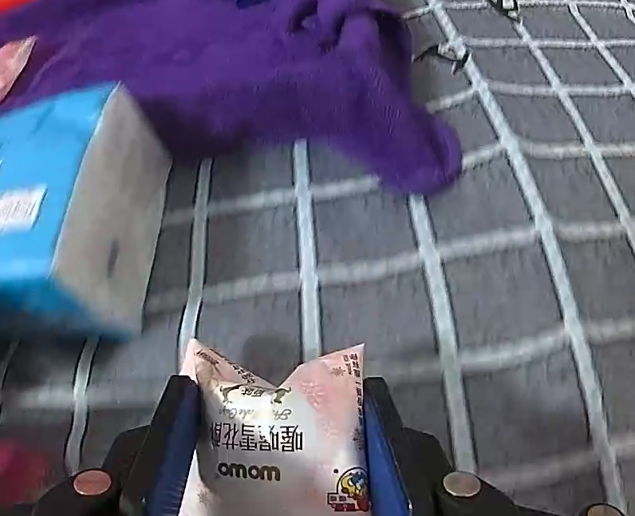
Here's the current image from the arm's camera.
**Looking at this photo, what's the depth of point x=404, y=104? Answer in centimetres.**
The distance between the lens and point x=404, y=104 is 17.9 cm.

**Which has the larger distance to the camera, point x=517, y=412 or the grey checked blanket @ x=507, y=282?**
As for point x=517, y=412 and the grey checked blanket @ x=507, y=282, the farther away is the grey checked blanket @ x=507, y=282.

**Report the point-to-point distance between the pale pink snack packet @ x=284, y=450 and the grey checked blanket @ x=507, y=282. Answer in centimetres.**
The distance of the pale pink snack packet @ x=284, y=450 from the grey checked blanket @ x=507, y=282 is about 9.7 cm.

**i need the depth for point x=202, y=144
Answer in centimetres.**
The camera sees point x=202, y=144 at a depth of 20.6 cm.

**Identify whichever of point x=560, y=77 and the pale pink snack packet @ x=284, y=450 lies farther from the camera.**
Out of point x=560, y=77 and the pale pink snack packet @ x=284, y=450, the one further from the camera is point x=560, y=77.

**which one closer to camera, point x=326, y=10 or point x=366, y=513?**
For point x=326, y=10 versus point x=366, y=513, closer to the camera is point x=366, y=513.

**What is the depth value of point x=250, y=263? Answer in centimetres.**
The distance between the lens and point x=250, y=263 is 18.0 cm.

